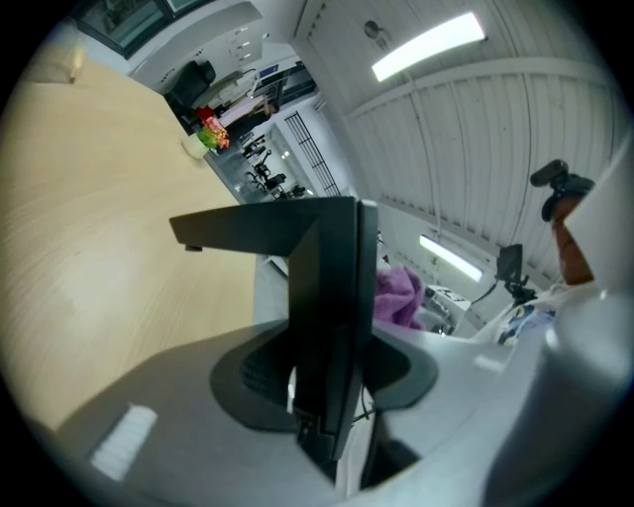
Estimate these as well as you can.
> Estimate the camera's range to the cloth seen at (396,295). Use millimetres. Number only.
142
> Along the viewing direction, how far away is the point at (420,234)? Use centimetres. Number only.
260
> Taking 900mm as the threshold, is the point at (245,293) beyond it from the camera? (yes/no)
no
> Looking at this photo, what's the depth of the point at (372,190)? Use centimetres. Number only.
296
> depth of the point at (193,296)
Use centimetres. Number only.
22
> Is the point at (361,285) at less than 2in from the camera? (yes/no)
no
